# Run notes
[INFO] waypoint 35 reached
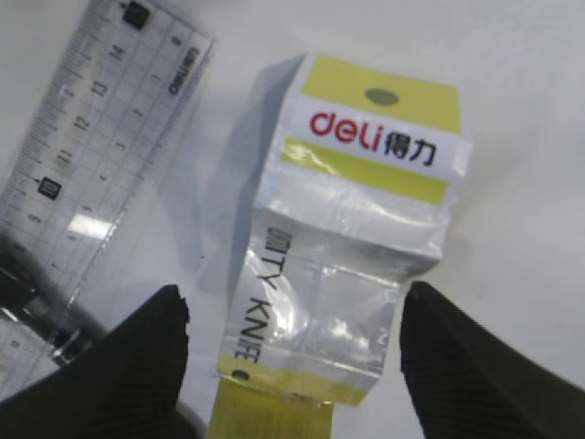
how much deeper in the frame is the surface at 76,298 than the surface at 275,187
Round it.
5 centimeters

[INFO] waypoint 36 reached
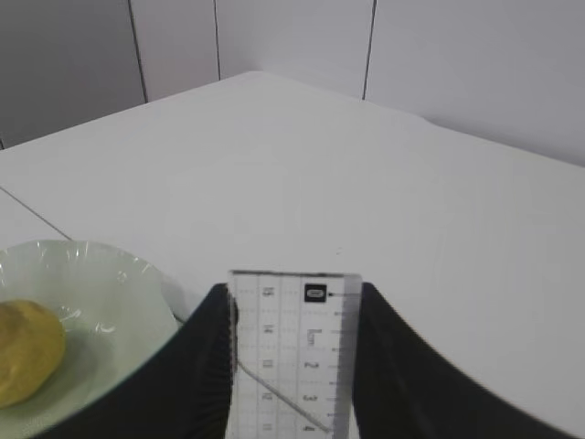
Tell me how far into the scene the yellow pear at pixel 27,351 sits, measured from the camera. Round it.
31 centimeters

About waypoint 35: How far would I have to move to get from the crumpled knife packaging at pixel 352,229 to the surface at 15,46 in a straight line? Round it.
9 centimeters

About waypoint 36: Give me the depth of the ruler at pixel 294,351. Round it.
11 centimeters

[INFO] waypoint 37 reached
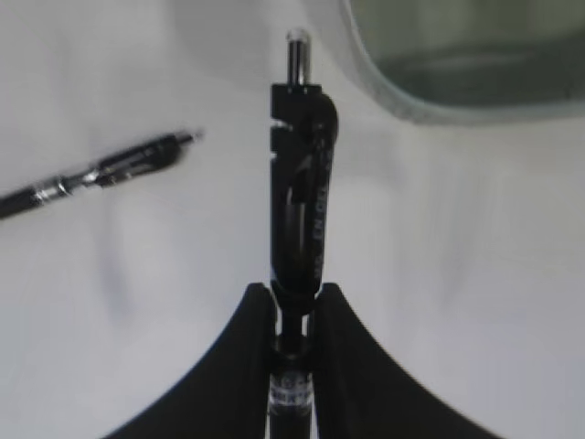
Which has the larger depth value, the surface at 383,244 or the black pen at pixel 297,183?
the surface at 383,244

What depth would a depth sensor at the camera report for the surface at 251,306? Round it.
10 centimeters

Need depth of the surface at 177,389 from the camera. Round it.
7 centimeters

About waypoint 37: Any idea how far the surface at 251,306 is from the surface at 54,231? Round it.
20 centimeters

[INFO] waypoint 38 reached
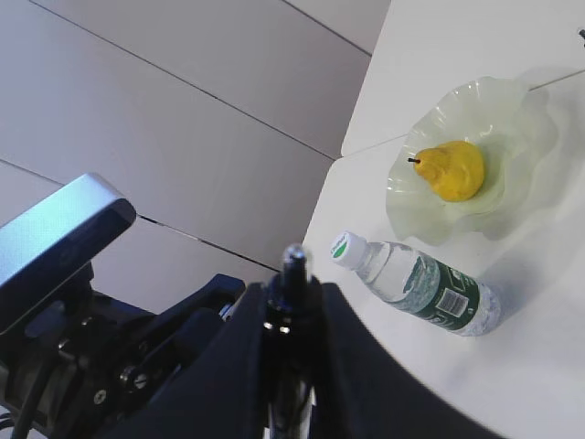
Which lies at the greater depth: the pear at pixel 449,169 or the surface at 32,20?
the surface at 32,20

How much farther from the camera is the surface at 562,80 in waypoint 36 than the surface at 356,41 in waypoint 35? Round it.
56 centimeters

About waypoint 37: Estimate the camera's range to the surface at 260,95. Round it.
24 centimeters

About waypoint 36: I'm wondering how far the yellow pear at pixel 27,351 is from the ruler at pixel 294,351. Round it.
28 centimeters

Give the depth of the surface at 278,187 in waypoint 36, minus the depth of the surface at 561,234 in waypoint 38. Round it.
18 centimeters

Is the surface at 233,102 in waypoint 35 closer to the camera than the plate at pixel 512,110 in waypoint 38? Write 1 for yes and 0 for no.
1

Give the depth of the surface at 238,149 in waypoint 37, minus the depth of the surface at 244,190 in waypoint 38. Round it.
-113 centimeters

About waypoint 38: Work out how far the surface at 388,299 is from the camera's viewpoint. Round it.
42 centimeters

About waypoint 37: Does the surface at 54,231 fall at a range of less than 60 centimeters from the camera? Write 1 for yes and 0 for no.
1

